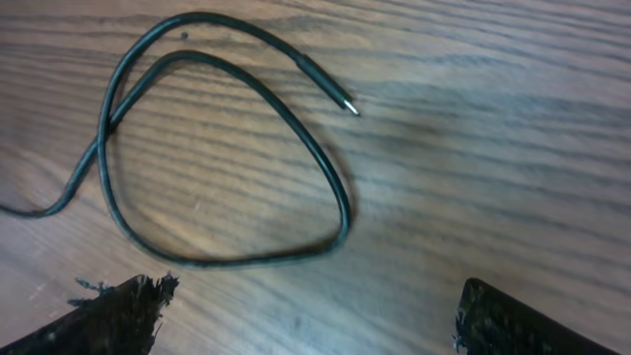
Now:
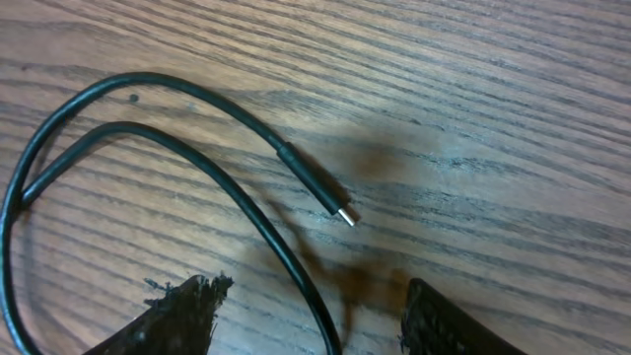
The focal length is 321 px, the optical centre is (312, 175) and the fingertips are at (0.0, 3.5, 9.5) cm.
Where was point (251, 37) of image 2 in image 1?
out of view
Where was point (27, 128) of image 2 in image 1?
[108, 69]
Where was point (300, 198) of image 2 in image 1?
[316, 101]
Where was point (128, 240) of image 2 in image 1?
[188, 147]
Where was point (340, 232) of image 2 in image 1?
[349, 124]
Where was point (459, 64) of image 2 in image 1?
out of view
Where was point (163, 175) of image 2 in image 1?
[210, 94]
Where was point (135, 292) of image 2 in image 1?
[196, 186]
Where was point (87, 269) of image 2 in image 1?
[160, 172]
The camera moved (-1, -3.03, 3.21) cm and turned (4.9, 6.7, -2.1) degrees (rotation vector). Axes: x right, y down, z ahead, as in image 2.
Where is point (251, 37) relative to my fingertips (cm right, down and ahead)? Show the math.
Same point in image 1: out of view, so can't triangulate
Depth by eye ≈ 12.4 cm
Right of the camera = (x - centre x) * depth / focal length = (251 - 312) * 12.4 / 321 = -2.4 cm
Down from the camera = (y - centre y) * depth / focal length = (37 - 175) * 12.4 / 321 = -5.3 cm
From the fingertips = (right, down, depth) - fingertips = (-2.4, -5.3, 12.4) - (0.0, 3.5, 9.5) = (-2.4, -8.8, 2.9) cm
Would the fingertips close on that exact spot? no
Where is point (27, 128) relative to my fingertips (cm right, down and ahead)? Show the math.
Same point in image 1: (108, 69)
Lens distortion: small
Corrected for the turn = (108, 69) rotated by (-4.9, -6.7, 2.1) degrees = (61, 83)
Parallax in y = 83 - 128 = -45 px
Pixels from centre = 83 - 175 = -92 px
Depth = (focal length * move down - pixels from centre * move ahead) / parallax = (321 * (-3.03) - (-92) * 3.21) / (-45) = (-972.63 - (-295.32)) / (-45) = -677.31 / (-45) = 15.1 cm
Right of the camera ≈ -13.6 cm
Down from the camera ≈ -2.2 cm
From the fingertips = (right, down, depth) - fingertips = (-13.6, -2.2, 15.1) - (0.0, 3.5, 9.5) = (-13.6, -5.7, 5.6) cm
Would the fingertips close on that exact spot? no
